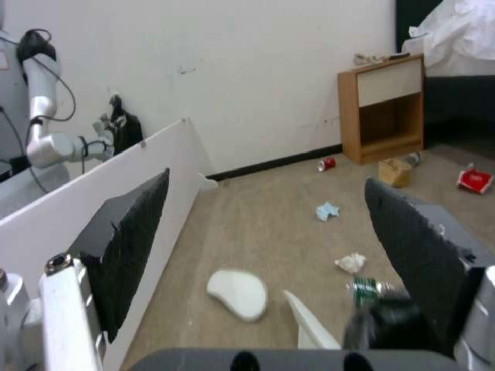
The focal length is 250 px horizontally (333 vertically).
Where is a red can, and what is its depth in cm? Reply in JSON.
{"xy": [327, 164], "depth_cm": 161.8}
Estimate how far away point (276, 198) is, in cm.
143.9
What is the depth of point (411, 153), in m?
1.39
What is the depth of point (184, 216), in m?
1.37
